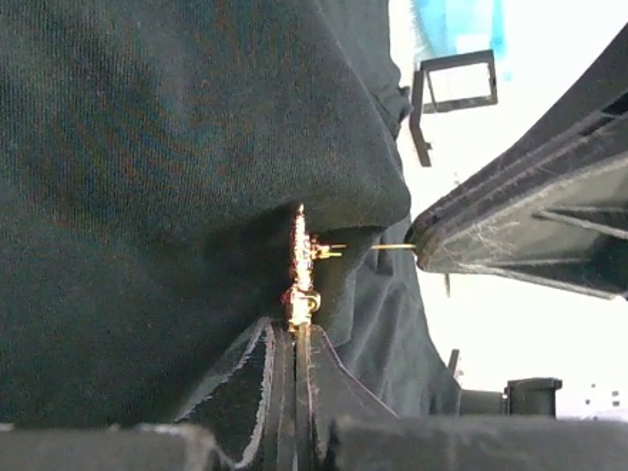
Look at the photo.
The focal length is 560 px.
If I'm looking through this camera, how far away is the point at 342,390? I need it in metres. ~0.10 metres
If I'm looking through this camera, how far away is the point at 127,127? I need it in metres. ~0.13 metres
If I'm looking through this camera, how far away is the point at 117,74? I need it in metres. ~0.13 metres
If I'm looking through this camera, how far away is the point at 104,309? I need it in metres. ~0.14 metres
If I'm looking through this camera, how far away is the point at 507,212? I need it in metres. ~0.16 metres
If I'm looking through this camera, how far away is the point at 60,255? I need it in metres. ~0.13 metres
